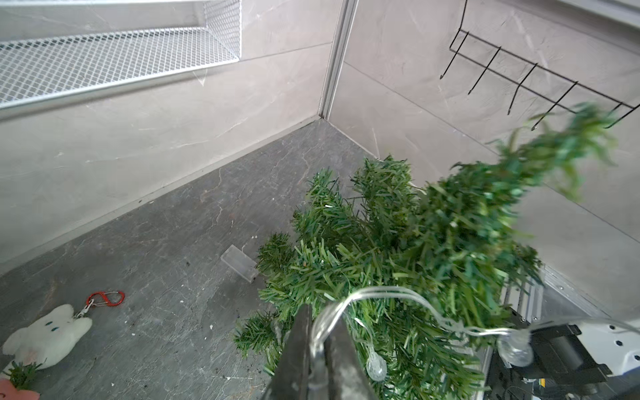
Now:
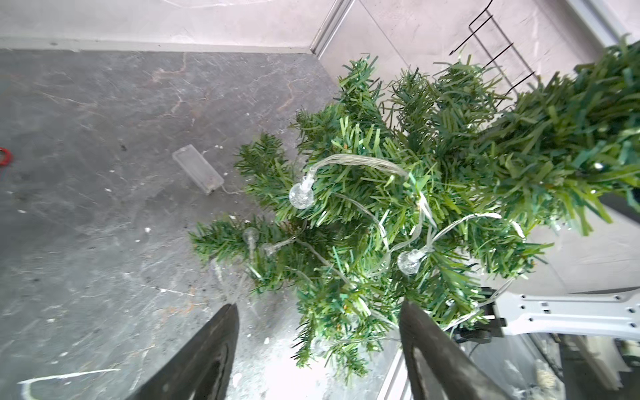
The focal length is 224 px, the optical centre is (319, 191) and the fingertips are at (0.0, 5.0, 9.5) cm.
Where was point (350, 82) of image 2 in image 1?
[313, 192]
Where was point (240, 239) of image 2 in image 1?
[269, 330]
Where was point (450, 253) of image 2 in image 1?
[428, 323]
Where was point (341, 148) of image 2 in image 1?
[302, 266]
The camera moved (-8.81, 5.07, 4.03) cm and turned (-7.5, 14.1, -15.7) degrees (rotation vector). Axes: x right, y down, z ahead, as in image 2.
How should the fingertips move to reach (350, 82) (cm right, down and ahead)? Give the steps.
Match in image 1: (313, 192)
Lens distortion: small
With the camera's turn undone = (313, 192) rotated by (7.5, -14.1, 15.7) degrees = (261, 153)
Disparity in x = 261 - 350 = -89 px
Pixels from centre = 261 - 319 = -58 px
Depth = (focal length * move right - pixels from centre * move ahead) / disparity = (224 * (-8.81) - (-58) * 4.03) / (-89) = (-1973.44 - (-233.74)) / (-89) = -1739.7 / (-89) = 19.5 cm
Right of the camera ≈ 2.7 cm
Down from the camera ≈ -8.9 cm
From the fingertips = (right, down, depth) - fingertips = (2.7, -8.9, 19.5) - (0.0, 5.0, 9.5) = (2.7, -13.9, 10.0) cm
If I closed now, would that point be between the fingertips? no
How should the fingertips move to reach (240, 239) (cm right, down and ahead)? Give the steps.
Match in image 1: (269, 330)
Lens distortion: small
With the camera's turn undone = (269, 330) rotated by (7.5, -14.1, 15.7) degrees = (178, 278)
Disparity in x = 178 - 240 = -62 px
Pixels from centre = 178 - 319 = -141 px
Depth = (focal length * move right - pixels from centre * move ahead) / disparity = (224 * (-8.81) - (-141) * 4.03) / (-62) = (-1973.44 - (-568.23)) / (-62) = -1405.21 / (-62) = 22.7 cm
Right of the camera ≈ -8.0 cm
Down from the camera ≈ 4.6 cm
From the fingertips = (right, down, depth) - fingertips = (-8.0, 4.6, 22.7) - (0.0, 5.0, 9.5) = (-8.0, -0.4, 13.2) cm
If I closed now, would that point be between the fingertips? no
